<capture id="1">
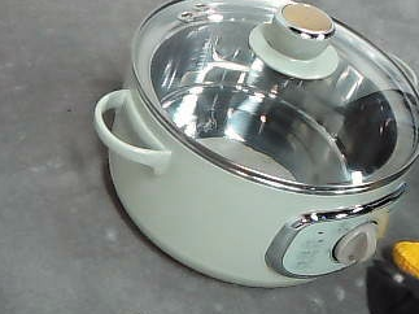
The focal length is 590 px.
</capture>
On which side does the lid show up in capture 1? right
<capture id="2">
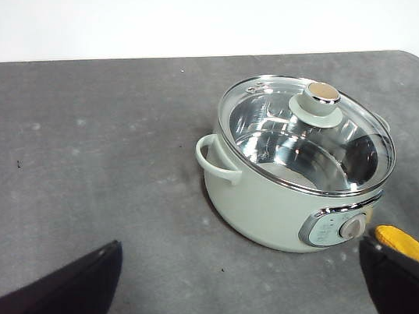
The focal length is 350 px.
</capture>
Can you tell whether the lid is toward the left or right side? right
